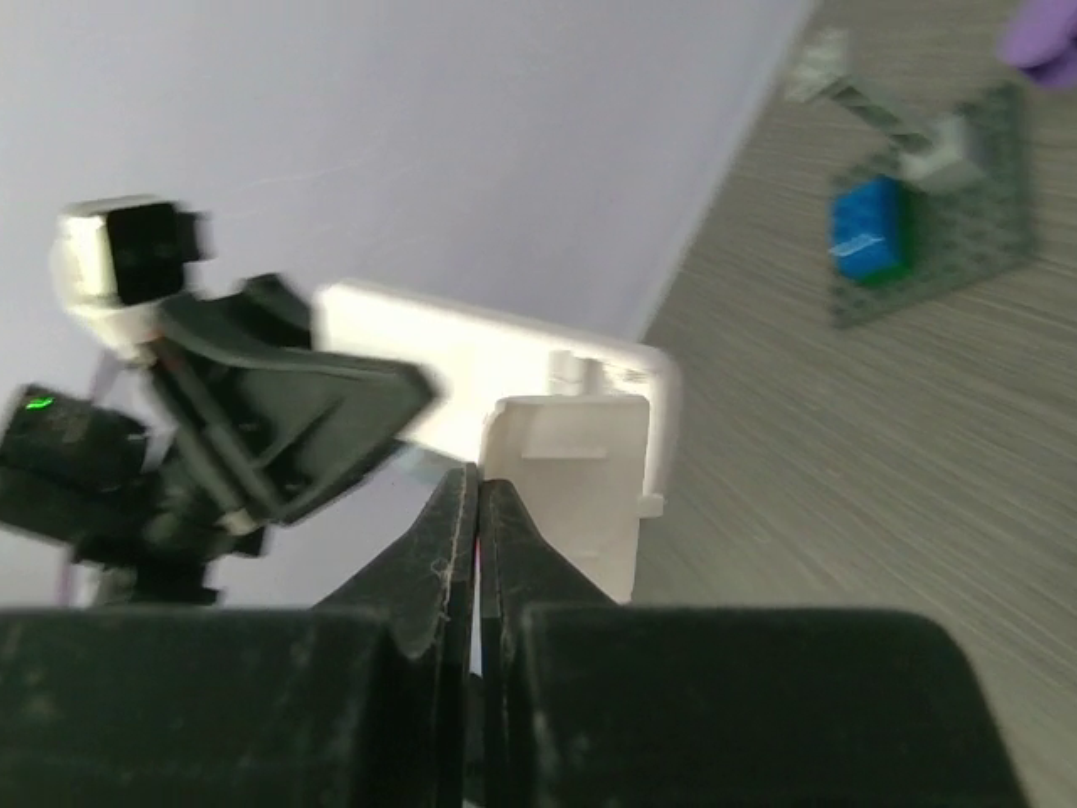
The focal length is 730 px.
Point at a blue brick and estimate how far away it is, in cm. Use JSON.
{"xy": [867, 211], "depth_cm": 46.1}
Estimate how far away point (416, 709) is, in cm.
4.8
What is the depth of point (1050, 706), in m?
0.338
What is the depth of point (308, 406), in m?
0.266
